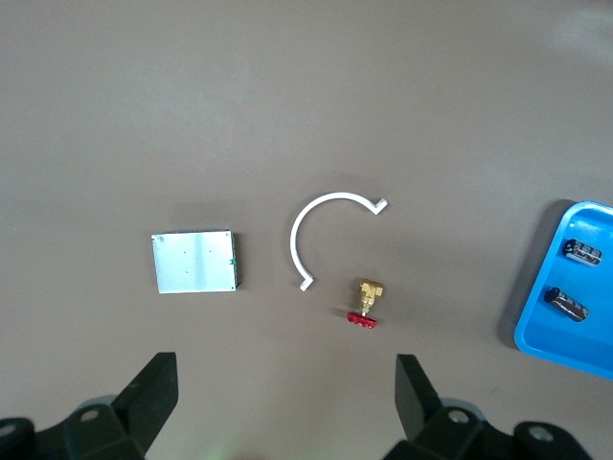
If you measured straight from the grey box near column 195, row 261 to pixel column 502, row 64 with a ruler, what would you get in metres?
0.573 m
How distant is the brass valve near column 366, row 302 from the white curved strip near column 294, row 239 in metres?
0.156 m
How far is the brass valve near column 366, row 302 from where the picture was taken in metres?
0.608 m
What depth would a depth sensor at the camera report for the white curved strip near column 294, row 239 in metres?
0.604 m
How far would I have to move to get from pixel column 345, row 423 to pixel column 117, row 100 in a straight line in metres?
0.682 m
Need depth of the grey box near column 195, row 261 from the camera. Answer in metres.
0.602 m
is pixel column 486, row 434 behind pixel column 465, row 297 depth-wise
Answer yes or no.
No
